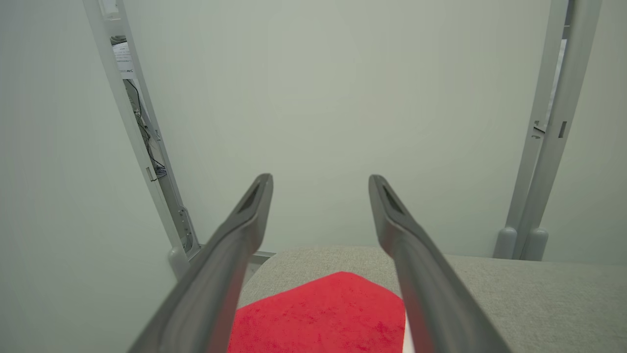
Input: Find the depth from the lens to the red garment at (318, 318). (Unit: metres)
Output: 0.212
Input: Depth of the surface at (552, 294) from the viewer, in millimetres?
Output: 267
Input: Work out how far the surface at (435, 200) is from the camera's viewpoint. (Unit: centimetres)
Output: 58.8
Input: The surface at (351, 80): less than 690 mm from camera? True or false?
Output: true
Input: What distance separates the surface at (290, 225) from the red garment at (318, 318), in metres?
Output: 0.541
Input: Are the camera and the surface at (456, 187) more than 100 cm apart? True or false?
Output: false
